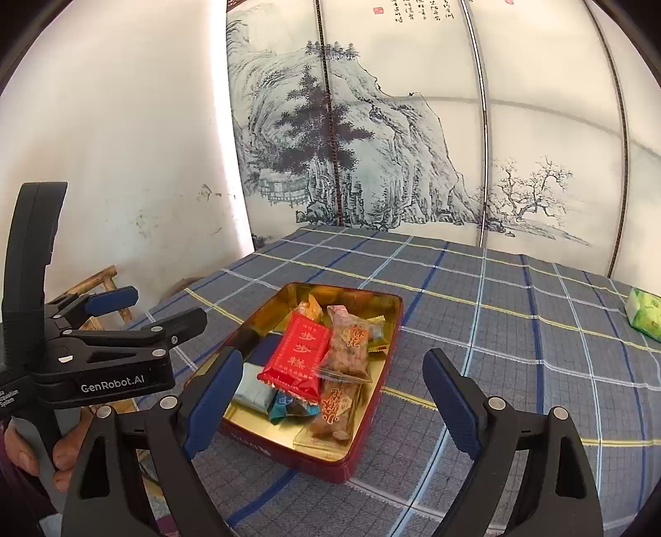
greater camera distance (the spot at pixel 401,110, the spot at pixel 291,208) = spot at pixel 291,208
the spot at pixel 194,222 range from camera (cm) = 99.5
sensor-to-spot at pixel 297,190 distance (cm) = 93.8
spatial distance the spot at pixel 404,99 to the spot at pixel 280,357 (cm) = 77.1
the spot at pixel 404,99 depth estimate (cm) = 60.4
larger camera distance the spot at pixel 280,357 or the spot at pixel 444,238 = spot at pixel 444,238
distance between the spot at pixel 297,190 and the spot at pixel 444,238 (cm) = 57.0
